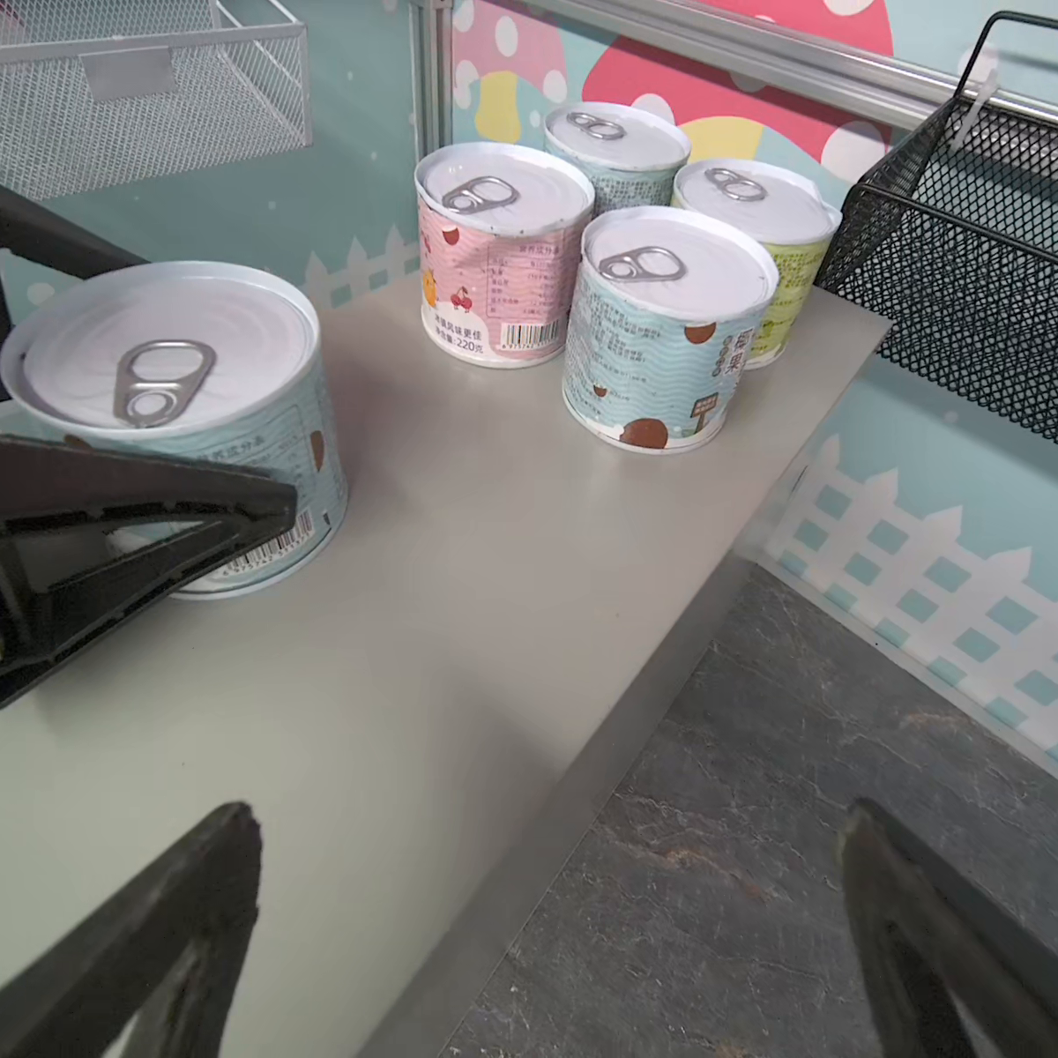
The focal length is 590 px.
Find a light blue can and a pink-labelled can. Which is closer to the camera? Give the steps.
Light blue can: at (677, 280), depth ≈ 21.8 cm
Pink-labelled can: at (506, 200), depth ≈ 24.0 cm
Comparison: 21.8 < 24.0
Closer to the camera: light blue can
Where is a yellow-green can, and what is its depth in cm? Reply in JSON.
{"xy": [759, 196], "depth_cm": 26.9}
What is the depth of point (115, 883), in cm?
13.4
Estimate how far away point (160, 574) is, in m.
0.150
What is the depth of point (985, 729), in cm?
57.4
